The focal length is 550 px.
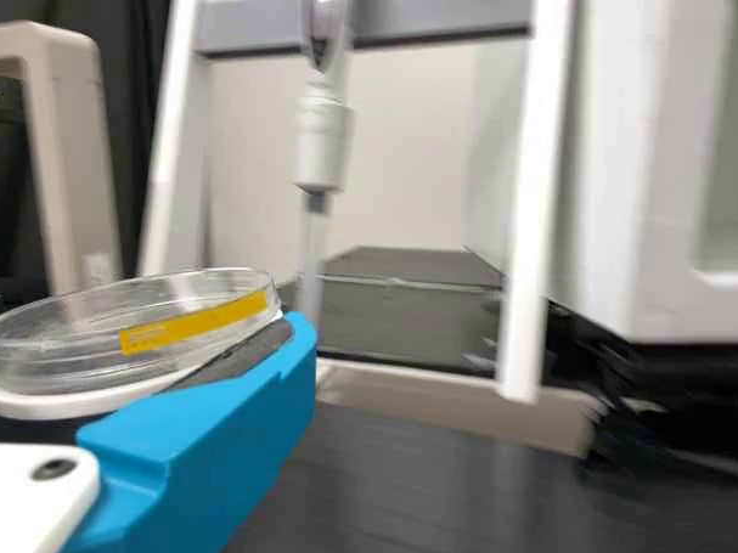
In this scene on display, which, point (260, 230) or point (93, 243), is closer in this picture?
point (93, 243)

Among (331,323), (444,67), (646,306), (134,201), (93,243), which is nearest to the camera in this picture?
(646,306)

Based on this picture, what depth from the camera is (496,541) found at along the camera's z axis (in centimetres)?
21.5

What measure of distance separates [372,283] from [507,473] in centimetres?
38.4

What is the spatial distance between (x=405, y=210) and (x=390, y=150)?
4.67 inches

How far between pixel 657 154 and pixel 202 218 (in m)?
0.32

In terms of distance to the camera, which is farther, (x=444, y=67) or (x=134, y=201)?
(x=134, y=201)

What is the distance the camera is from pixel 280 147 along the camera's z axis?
1.14 metres

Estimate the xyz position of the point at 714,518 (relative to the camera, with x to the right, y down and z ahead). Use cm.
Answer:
(14.6, 10.2, 23.3)

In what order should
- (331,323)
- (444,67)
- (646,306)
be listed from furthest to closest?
(444,67), (331,323), (646,306)

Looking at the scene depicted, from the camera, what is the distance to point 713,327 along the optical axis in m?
0.30

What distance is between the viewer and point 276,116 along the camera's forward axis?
3.712 ft

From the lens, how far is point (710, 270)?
0.32 m

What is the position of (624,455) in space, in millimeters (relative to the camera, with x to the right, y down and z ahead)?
(130, 91, 283)

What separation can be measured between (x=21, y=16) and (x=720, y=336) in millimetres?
1008

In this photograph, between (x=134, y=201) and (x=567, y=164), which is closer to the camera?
(x=567, y=164)

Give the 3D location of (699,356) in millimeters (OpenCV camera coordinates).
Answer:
(189, 46, 318)

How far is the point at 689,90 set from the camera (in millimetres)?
269

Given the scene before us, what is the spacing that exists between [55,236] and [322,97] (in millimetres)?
204

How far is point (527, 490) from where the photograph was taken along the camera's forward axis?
0.25 metres

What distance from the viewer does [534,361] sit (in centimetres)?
31.9

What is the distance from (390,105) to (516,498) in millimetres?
889

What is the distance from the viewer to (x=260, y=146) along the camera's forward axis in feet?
3.80
